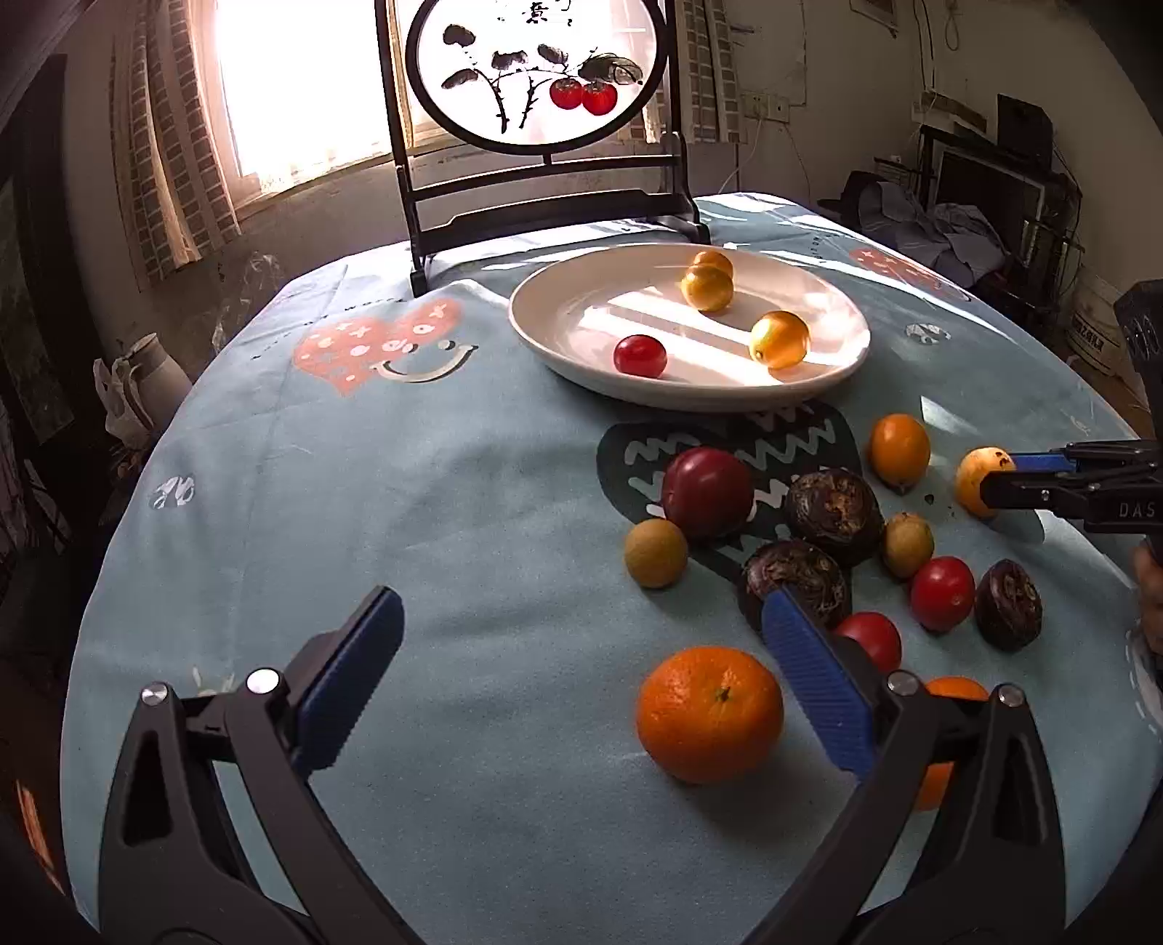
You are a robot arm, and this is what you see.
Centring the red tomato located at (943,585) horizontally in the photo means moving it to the left.
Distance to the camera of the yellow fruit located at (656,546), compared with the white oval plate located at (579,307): closer.
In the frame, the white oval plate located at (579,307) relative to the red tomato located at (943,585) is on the left.
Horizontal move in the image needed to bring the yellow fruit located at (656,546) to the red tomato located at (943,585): right.
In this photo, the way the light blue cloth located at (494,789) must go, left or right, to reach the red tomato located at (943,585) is right.
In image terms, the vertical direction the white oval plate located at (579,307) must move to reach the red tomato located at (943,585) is down.
